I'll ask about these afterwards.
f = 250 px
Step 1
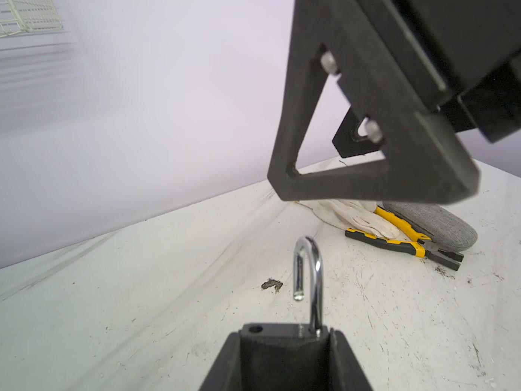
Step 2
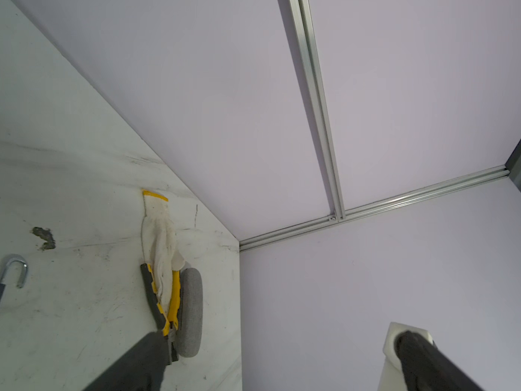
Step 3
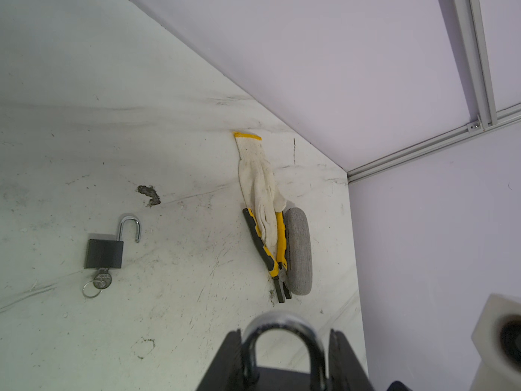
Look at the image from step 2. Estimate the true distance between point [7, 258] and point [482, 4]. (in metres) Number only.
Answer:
0.775
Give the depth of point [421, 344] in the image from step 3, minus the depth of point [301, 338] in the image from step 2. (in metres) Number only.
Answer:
-0.166
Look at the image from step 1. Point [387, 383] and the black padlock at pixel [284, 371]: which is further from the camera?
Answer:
point [387, 383]
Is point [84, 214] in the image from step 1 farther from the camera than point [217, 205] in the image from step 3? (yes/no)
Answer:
Yes
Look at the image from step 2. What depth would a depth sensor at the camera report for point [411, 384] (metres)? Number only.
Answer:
0.082
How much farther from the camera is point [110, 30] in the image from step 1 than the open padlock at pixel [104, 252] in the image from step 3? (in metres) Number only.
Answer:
0.144
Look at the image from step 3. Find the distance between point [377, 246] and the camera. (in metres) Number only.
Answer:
0.735
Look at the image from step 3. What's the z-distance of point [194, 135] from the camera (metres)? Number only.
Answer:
0.427
